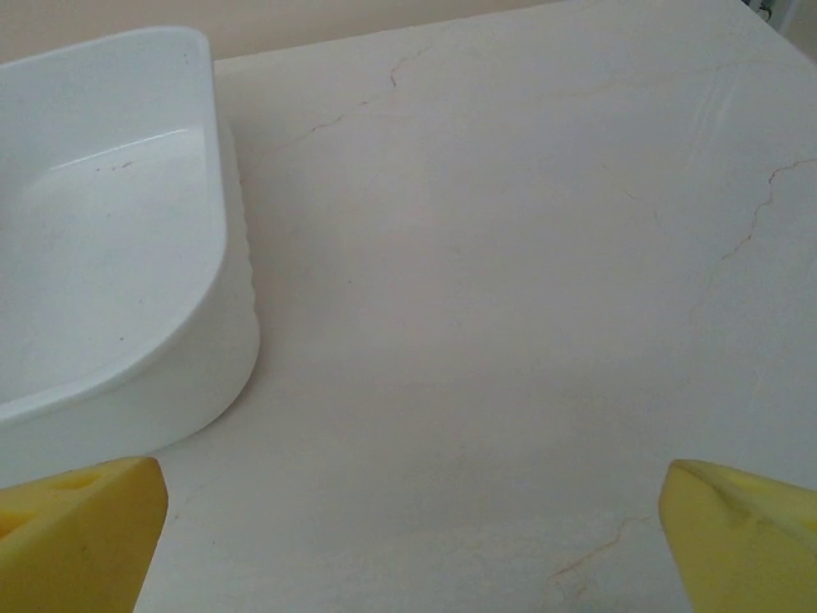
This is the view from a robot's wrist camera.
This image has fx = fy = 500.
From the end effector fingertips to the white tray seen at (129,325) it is 7.4 inches.
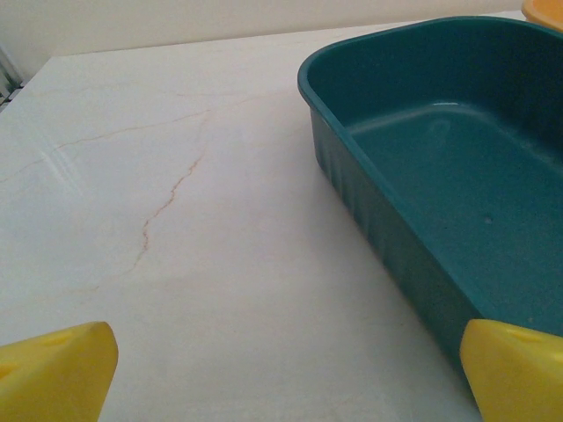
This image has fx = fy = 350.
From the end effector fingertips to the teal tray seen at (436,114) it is 9.1 inches.
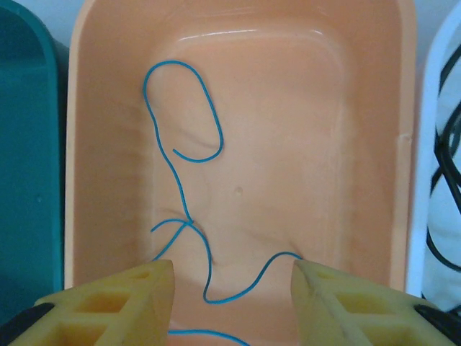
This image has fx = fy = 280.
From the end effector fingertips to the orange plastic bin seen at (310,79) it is 5.3 inches.
